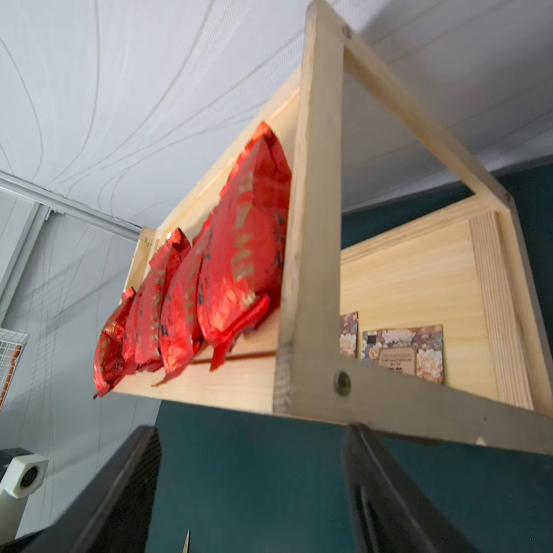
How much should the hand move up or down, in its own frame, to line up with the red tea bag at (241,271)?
35 mm up
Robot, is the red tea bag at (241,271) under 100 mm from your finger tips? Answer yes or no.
yes
